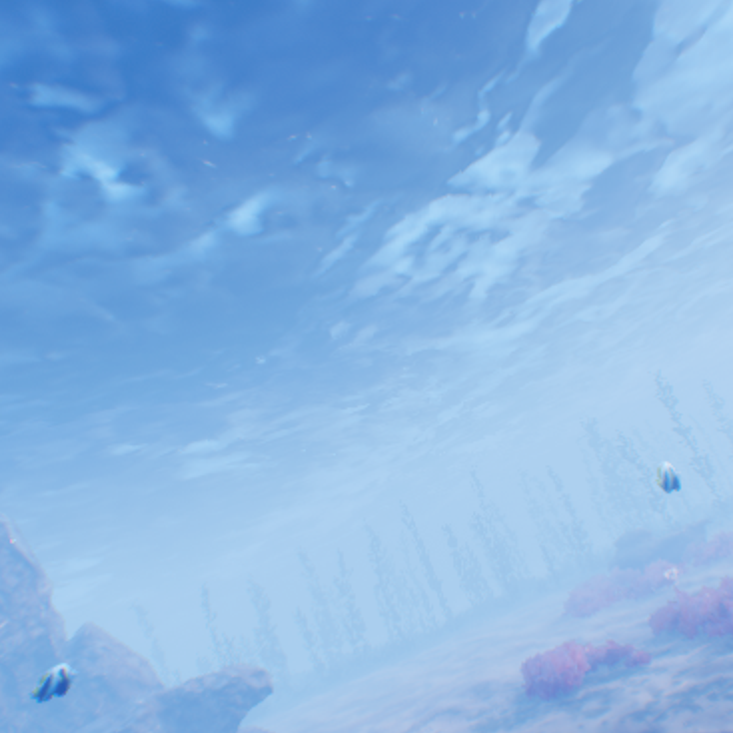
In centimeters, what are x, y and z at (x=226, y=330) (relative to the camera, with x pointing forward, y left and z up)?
(2148, 437, 104)

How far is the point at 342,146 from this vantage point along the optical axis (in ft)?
50.7

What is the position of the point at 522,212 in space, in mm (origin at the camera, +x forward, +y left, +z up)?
(21293, -5268, 5005)

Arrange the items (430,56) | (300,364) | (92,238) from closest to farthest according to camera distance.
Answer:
(430,56)
(92,238)
(300,364)

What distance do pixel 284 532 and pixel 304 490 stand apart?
1656 cm

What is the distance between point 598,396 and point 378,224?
4717cm

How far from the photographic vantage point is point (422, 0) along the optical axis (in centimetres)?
1258

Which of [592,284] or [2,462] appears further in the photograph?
[592,284]

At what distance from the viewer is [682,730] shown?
7498mm

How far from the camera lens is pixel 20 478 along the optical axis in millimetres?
26476

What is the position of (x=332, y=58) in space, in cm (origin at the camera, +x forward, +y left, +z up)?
(1311, 55, 585)

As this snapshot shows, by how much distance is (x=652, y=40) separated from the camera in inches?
621

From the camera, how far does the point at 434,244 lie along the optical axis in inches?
833

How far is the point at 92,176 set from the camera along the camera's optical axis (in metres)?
13.8

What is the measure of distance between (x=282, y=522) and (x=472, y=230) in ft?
139

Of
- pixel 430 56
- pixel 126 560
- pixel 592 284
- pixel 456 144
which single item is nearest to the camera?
pixel 430 56

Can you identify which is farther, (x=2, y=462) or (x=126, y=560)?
(x=126, y=560)

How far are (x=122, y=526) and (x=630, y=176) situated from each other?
32885 mm

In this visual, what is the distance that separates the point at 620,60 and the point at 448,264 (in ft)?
28.1

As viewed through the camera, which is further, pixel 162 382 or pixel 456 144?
pixel 162 382

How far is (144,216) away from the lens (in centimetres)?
1534

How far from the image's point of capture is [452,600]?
6792 cm

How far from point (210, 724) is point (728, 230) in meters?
30.3
